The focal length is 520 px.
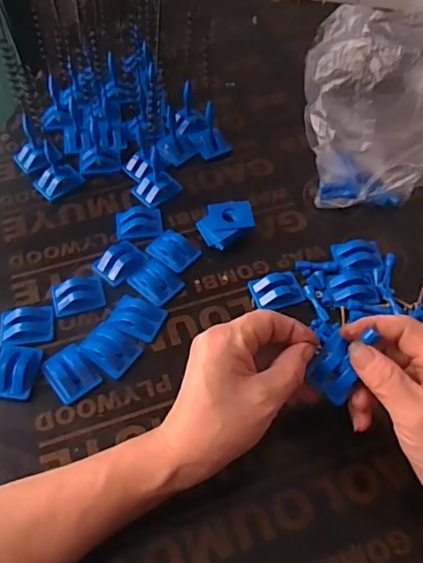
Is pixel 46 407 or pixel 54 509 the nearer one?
pixel 54 509

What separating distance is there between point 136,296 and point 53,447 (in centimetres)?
14.4

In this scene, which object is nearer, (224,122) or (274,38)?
(224,122)

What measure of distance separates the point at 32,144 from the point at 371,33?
35.5cm

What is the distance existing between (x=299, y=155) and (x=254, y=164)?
0.053 metres

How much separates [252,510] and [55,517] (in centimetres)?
13.9

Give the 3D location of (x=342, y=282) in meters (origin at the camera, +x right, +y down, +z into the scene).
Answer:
(0.118, 0.001, 0.472)

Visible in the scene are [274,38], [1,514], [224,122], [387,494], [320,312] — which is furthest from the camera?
[274,38]

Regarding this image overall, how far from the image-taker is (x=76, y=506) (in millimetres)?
306

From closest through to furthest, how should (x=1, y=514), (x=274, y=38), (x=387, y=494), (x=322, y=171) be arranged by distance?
1. (x=1, y=514)
2. (x=387, y=494)
3. (x=322, y=171)
4. (x=274, y=38)

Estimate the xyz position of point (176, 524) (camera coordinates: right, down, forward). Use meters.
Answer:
(-0.024, 0.169, 0.361)

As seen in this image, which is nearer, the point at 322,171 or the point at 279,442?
the point at 279,442

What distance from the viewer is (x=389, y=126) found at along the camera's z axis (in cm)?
52.4

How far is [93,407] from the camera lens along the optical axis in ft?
1.338

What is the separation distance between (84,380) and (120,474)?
4.70 inches

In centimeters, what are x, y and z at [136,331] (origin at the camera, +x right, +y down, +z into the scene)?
(-6.4, 4.2, 43.9)

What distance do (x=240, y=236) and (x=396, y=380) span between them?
21.7 cm

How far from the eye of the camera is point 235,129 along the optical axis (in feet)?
1.987

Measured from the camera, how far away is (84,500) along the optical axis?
1.007ft

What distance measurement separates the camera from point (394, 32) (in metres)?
0.462

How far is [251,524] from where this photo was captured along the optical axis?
0.363 metres

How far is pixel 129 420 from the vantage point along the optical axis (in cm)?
40.1

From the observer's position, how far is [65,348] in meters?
0.431
